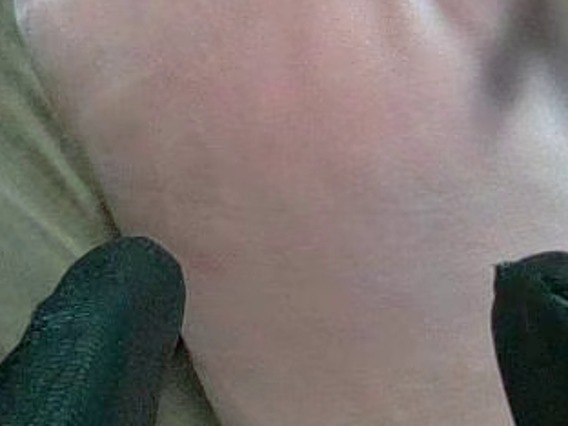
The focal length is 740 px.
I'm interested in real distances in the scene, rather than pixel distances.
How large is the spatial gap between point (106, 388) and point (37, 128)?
0.504m

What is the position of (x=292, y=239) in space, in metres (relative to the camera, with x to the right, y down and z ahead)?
(0.004, 0.012, 0.346)

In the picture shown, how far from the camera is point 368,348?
0.353 m

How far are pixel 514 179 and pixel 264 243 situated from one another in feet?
0.380

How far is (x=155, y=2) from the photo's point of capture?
351 millimetres

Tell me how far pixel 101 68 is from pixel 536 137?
0.206 metres

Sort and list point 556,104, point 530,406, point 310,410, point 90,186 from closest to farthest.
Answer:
point 530,406
point 556,104
point 310,410
point 90,186

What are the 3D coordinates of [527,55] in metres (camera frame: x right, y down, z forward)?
(0.097, -0.063, 0.300)

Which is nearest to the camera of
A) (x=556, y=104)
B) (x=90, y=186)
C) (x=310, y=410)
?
(x=556, y=104)

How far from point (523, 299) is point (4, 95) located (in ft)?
1.623

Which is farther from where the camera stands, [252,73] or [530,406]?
[252,73]

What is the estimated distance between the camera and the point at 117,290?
83 mm

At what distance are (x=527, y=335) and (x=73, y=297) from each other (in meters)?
0.053

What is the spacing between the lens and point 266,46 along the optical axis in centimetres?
32.8

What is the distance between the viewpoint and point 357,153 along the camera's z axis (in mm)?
320

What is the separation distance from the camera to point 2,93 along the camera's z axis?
1.719 ft

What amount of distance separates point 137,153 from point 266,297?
9.5cm

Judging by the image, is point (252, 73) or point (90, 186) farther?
point (90, 186)

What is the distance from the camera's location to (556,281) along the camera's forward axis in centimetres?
9.1

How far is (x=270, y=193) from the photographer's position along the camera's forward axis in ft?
1.125

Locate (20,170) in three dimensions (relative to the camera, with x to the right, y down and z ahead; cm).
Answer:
(-18.4, -3.0, 52.0)

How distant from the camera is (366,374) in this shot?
0.360 meters
